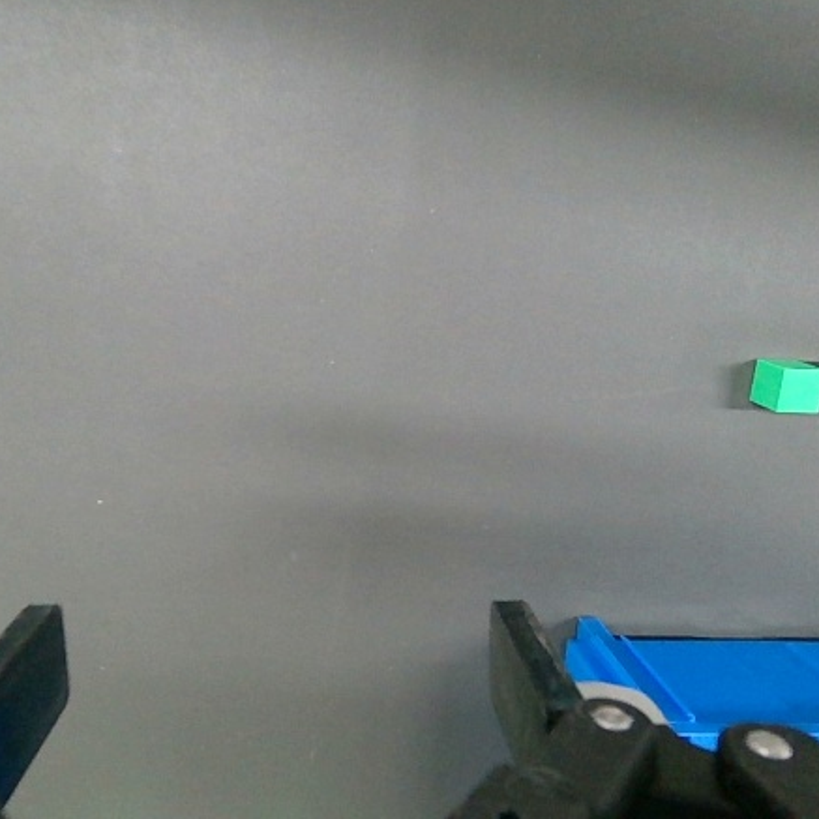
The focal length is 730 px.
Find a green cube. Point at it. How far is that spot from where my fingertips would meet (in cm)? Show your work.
Where the fingertips would meet: pixel (280, 651), depth: about 16.4 cm
Green cube: pixel (789, 387), depth: about 55.5 cm
Forward = object depth - fingertip depth = 55.5 - 16.4 = 39.1 cm
Right of the fingertips: about 36.7 cm
Down from the fingertips: about -5.5 cm
Total distance = sqrt(forward^2 + right^2 + down^2) = sqrt(39.1^2 + 36.7^2 + (-5.5)^2) = 53.9 cm
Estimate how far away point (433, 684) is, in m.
0.617
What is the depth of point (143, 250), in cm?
53.6
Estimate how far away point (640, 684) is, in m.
0.535
